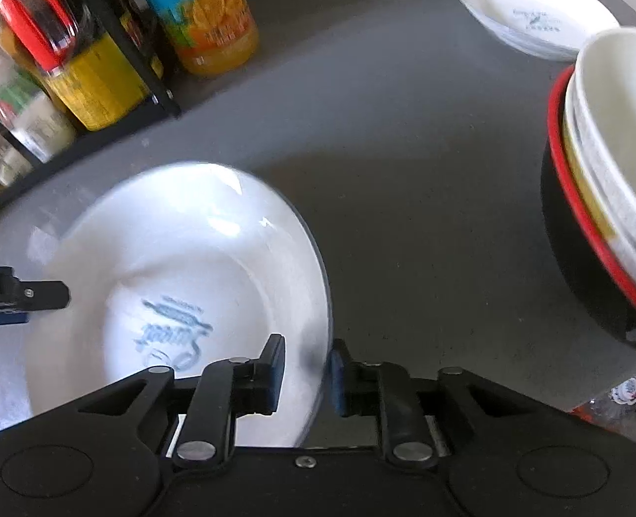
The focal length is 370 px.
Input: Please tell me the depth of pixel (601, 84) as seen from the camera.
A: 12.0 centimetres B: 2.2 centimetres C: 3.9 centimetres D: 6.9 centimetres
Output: A
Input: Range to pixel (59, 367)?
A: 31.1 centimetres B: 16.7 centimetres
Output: B
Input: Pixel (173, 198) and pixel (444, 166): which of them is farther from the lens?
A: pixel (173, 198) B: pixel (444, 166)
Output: B
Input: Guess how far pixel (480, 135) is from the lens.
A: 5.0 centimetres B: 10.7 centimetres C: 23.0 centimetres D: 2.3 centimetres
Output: C
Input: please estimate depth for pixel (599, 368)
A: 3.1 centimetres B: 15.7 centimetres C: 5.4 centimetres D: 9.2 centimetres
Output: B
